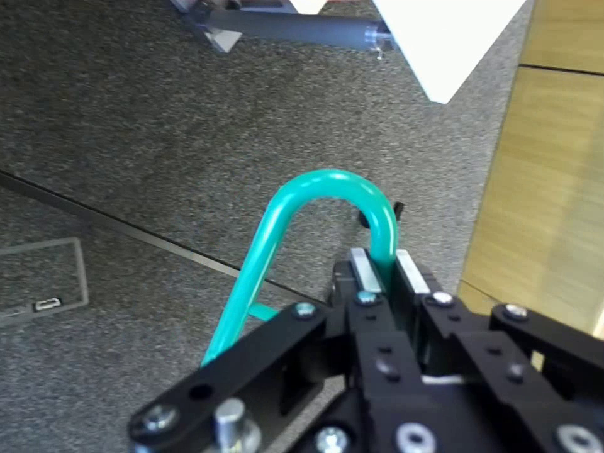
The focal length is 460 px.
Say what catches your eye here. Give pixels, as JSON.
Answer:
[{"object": "green hanger", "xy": [258, 261]}]

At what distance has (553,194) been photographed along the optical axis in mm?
2108

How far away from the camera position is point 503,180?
230.4 cm

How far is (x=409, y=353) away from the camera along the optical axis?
0.326ft

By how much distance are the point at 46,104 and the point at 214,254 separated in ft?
1.99

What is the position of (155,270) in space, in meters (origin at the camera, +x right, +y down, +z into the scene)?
(-0.421, 0.127, 1.319)

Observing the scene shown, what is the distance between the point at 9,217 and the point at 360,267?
114.0cm

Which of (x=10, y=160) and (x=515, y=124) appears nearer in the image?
(x=10, y=160)

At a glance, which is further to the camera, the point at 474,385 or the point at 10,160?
the point at 10,160

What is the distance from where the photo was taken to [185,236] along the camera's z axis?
4.376 feet

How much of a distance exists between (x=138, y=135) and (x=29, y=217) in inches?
12.52

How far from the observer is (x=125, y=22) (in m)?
1.04

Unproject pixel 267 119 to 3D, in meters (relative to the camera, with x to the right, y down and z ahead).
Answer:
(-0.099, -0.311, 1.336)

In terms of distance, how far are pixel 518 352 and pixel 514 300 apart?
2677 millimetres

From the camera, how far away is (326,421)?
3.51 inches

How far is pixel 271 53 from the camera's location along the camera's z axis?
1266mm

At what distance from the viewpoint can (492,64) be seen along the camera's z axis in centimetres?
179.4
